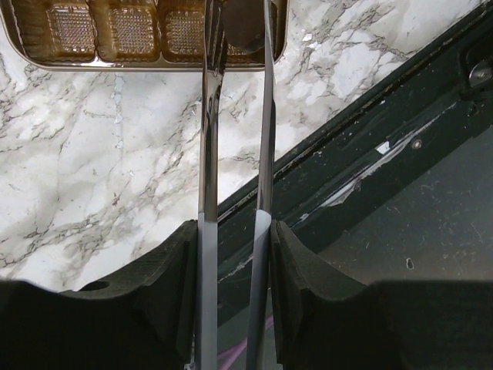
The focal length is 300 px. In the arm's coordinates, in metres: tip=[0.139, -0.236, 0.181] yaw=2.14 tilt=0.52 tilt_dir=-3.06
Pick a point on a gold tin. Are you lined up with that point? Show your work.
Gold tin: at (58, 35)
Where the gripper would land: (235, 227)
Gap right in the image ≈ -0.100 m
Gap up in the image ≈ 0.094 m
Image right, in the arm's axes = (cos(yaw), sin(yaw)) = (cos(2.14), sin(2.14)) = (-0.539, 0.842)
Image up, in the arm's axes = (-sin(yaw), cos(yaw)) = (-0.842, -0.539)
Move = gap right × image right + gap up × image up = -0.100 × (-0.539, 0.842) + 0.094 × (-0.842, -0.539) = (-0.025, -0.135) m
Goal = tip + move = (0.139, -0.236) + (-0.025, -0.135) = (0.114, -0.371) m
Length of the move = √((-0.025)² + (-0.135)²) = 0.137 m
Lined up (within 0.02 m)? 0.137 ≥ 0.02, so no
